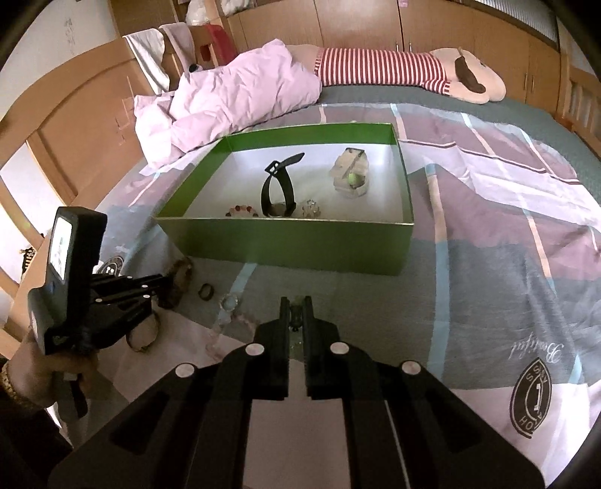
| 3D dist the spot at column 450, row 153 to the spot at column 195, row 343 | 481 mm. |
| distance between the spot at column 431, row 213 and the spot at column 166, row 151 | 590 mm. |
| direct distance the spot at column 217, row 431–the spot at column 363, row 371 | 48 mm. |
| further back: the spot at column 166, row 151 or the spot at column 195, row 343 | The spot at column 166, row 151. |
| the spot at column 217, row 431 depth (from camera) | 40 mm. |
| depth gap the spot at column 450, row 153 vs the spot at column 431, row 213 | 76 mm. |
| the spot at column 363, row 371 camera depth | 65 mm. |
